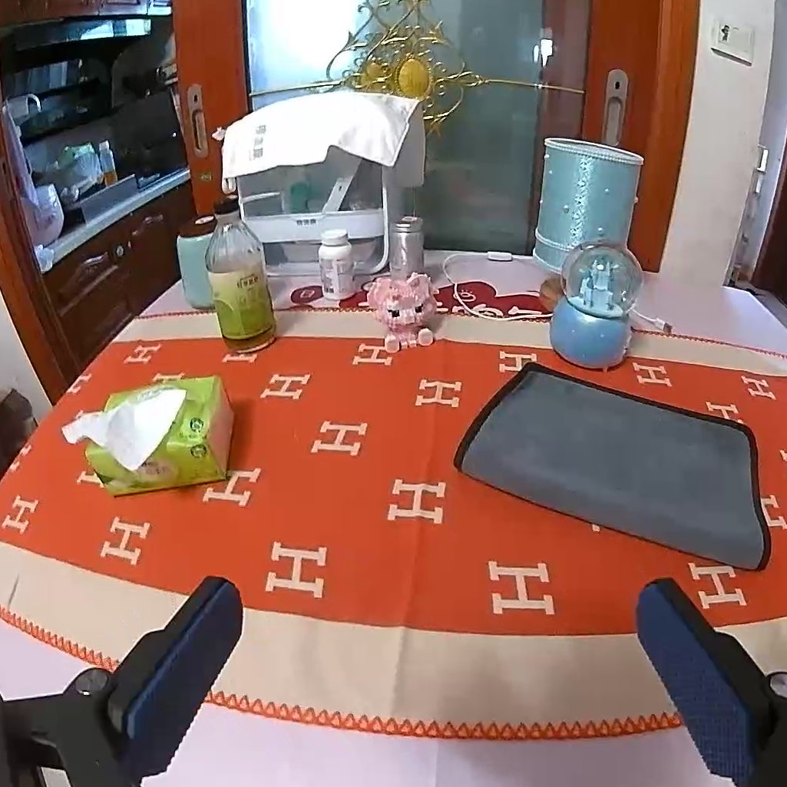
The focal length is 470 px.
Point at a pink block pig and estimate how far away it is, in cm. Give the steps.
Position in the image: (405, 303)
Endpoints: (396, 277), (410, 346)
Size in the image = √((410 − 396)² + (346 − 277)²) = 70 px
Actual size ≈ 8.6 cm
Distance from the camera = focal length × actual size / size in the image = 470 × 8.6 / 70 = 57.7 cm
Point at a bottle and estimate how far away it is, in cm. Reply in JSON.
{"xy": [234, 252], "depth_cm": 47.9}
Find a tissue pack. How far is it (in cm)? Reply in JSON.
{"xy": [191, 456], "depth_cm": 37.6}
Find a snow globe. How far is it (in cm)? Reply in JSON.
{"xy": [600, 276], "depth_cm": 49.3}
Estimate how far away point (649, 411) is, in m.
0.477
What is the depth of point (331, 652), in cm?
30.3
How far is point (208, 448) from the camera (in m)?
0.379
